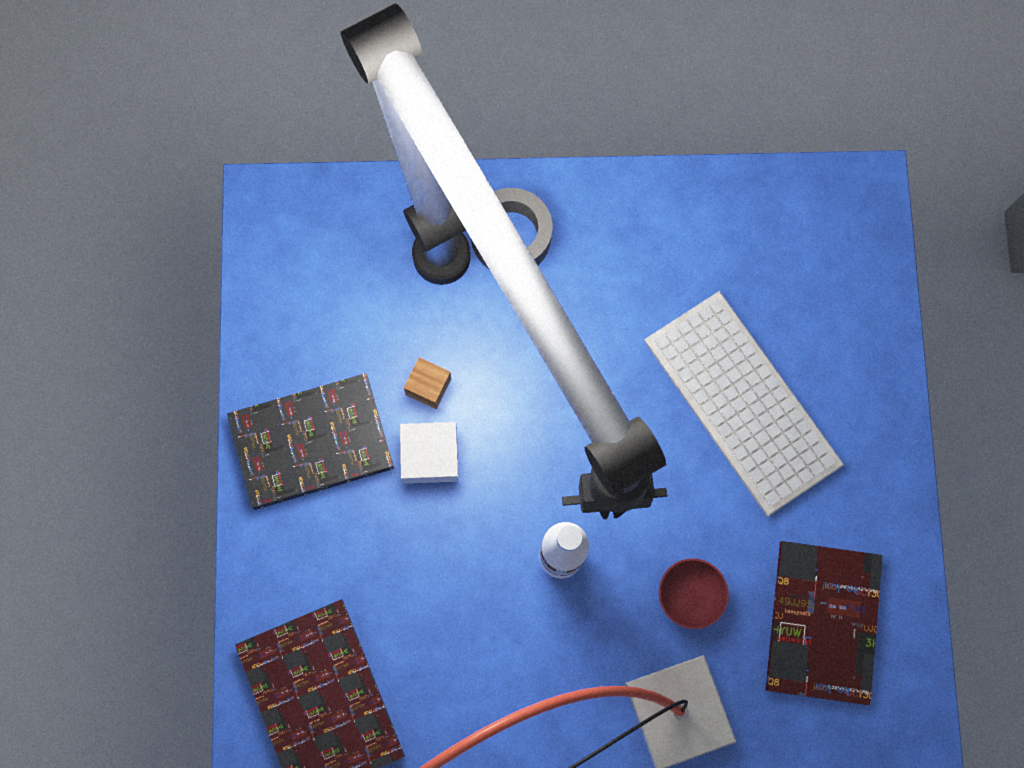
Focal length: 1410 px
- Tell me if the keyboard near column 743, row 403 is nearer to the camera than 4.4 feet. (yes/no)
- No
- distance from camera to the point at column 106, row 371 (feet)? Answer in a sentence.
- The camera is 9.0 feet from the point at column 106, row 371.
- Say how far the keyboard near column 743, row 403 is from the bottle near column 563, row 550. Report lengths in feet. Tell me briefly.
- Estimated: 1.3 feet.
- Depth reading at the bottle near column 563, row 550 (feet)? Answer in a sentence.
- The bottle near column 563, row 550 sits about 5.7 feet away.
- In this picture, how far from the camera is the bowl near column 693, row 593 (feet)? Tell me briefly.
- Somewhere near 6.3 feet.
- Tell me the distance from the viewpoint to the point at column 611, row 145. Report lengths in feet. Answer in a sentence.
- Its depth is about 9.4 feet.
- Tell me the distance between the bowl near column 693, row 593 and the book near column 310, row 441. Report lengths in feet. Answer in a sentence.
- I get 1.9 feet.
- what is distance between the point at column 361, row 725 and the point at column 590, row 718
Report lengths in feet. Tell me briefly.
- ~1.0 feet
